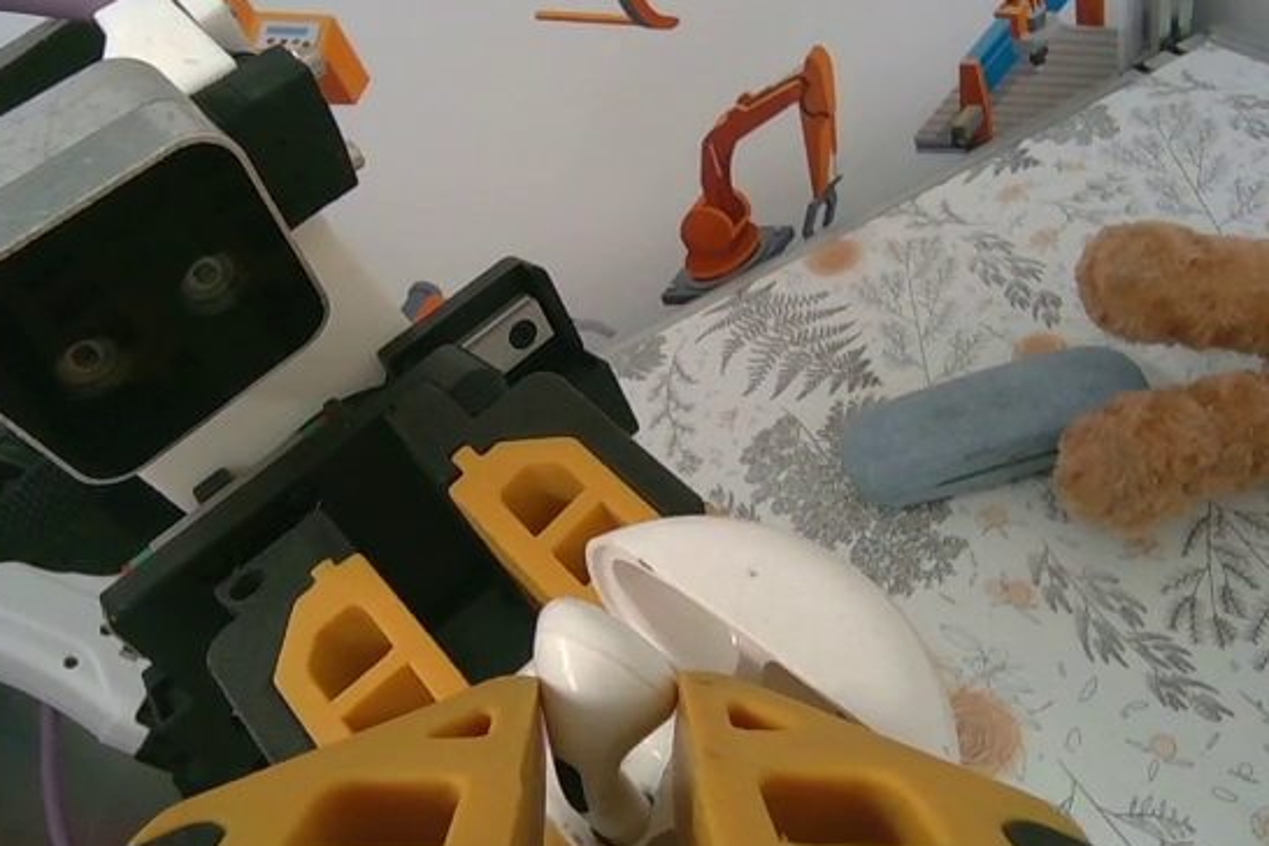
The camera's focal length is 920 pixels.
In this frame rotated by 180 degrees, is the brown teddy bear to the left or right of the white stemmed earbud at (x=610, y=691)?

left

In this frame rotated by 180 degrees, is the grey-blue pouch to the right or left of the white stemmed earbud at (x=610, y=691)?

left

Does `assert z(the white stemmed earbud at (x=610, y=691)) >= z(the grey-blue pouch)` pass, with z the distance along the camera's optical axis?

no

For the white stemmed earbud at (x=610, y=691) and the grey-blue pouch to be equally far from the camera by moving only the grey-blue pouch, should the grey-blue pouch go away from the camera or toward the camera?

toward the camera

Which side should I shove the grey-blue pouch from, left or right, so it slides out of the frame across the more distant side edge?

right

